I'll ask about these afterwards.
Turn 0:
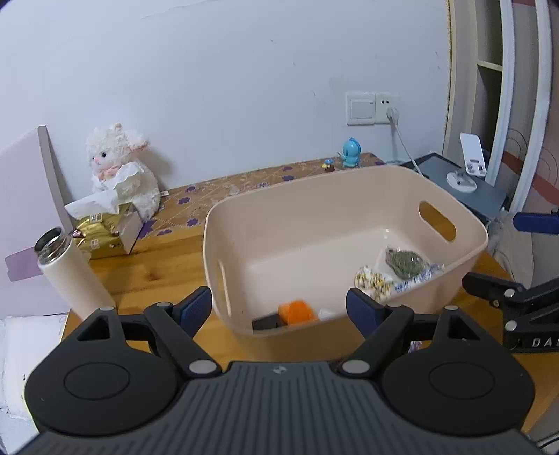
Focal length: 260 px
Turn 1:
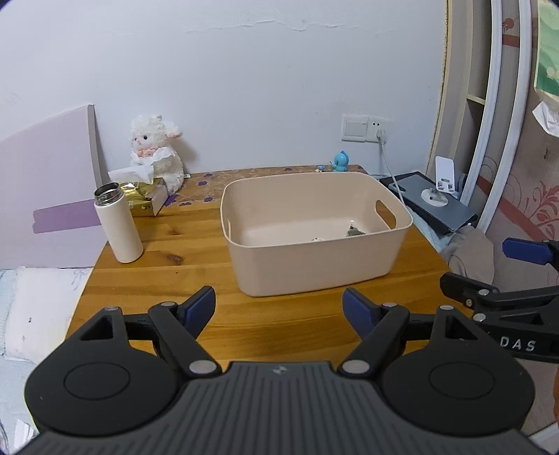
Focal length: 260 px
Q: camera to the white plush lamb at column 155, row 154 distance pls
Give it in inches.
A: 24.3 inches
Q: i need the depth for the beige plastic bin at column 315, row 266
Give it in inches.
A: 14.5 inches
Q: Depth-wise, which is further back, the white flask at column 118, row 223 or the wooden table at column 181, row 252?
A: the wooden table
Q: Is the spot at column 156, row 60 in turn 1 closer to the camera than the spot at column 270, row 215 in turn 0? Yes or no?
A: no
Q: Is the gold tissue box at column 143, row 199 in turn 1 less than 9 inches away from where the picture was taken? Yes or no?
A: no
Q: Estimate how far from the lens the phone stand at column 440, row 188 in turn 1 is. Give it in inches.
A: 26.7 inches
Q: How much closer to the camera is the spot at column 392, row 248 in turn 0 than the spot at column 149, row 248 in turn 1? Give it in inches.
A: 4.6 inches
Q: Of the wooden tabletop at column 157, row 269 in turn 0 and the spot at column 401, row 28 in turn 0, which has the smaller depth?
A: the wooden tabletop at column 157, row 269 in turn 0
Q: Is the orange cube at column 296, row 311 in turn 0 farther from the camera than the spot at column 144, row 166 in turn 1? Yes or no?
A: no
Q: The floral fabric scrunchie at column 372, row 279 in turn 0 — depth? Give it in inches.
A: 12.5 inches
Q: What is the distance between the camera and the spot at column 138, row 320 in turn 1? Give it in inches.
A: 3.5 inches
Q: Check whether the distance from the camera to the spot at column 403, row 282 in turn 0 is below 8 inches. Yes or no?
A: no
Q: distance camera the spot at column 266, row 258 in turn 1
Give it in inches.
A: 13.4 inches
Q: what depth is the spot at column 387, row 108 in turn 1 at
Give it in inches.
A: 30.1 inches
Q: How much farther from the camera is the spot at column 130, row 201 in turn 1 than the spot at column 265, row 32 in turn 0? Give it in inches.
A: 4.1 inches
